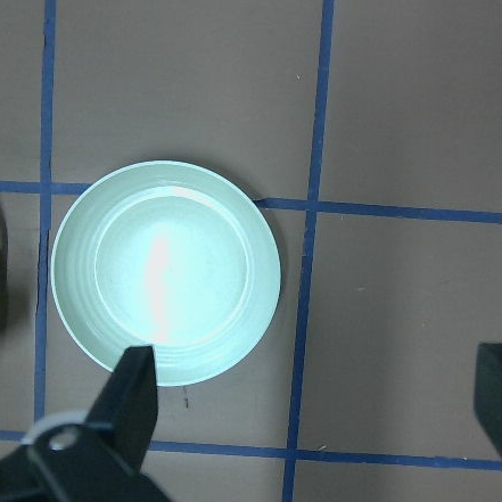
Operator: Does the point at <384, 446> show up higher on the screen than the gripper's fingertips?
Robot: No.
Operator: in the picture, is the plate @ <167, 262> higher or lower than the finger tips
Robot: In the picture, the plate @ <167, 262> appears higher than the finger tips.
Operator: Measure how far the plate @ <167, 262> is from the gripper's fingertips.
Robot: Around 339 millimetres to the plate @ <167, 262>.
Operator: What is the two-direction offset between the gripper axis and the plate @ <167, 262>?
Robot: It's 117 millimetres left and 59 millimetres down in the gripper's frame.
